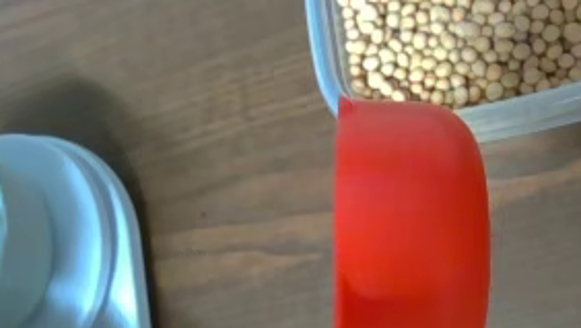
camera to the spot at (435, 44) distance pls
Tell me briefly.
Somewhere near 28.8 cm.
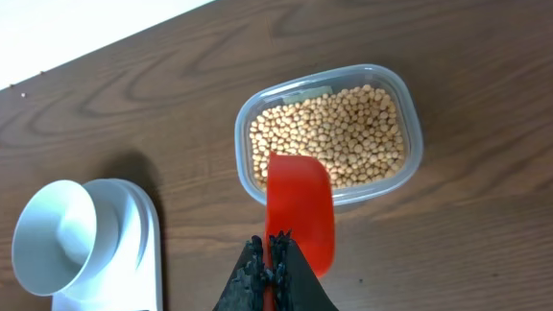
camera to the spot at (9, 200) distance pls
Tell me briefly.
Somewhere near 47.0 cm.
